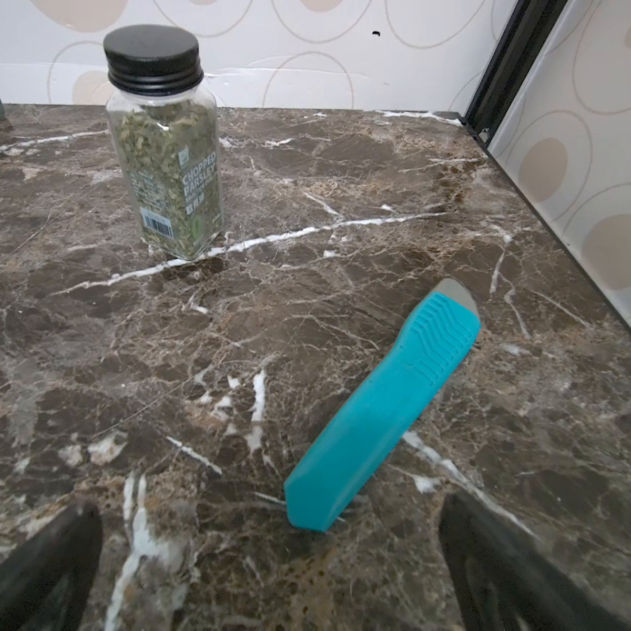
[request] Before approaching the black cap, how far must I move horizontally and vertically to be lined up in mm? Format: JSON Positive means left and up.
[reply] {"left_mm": 50, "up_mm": 112}
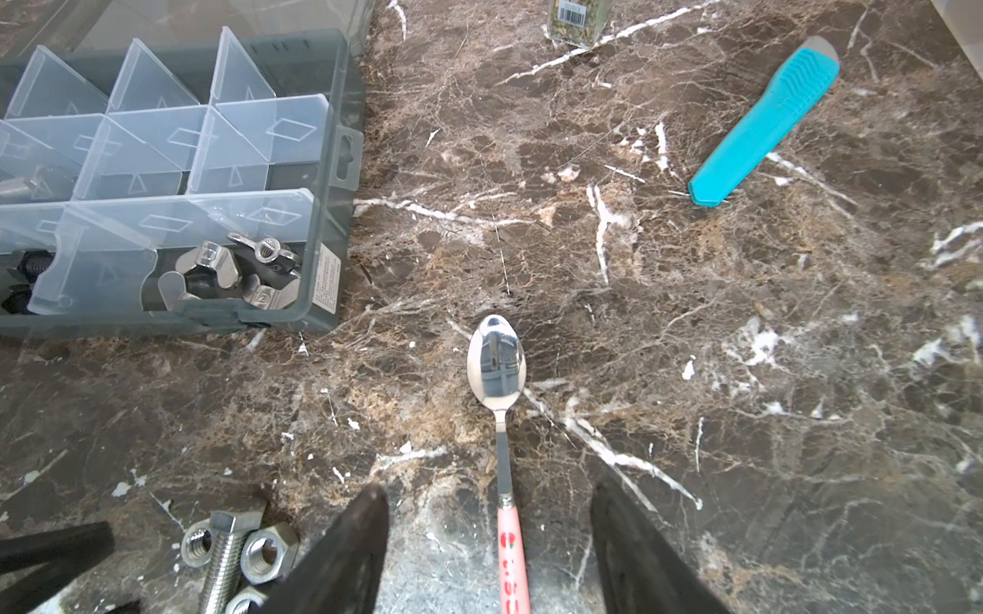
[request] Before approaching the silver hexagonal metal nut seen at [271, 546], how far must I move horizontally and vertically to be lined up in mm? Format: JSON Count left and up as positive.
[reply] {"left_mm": 122, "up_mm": -114}
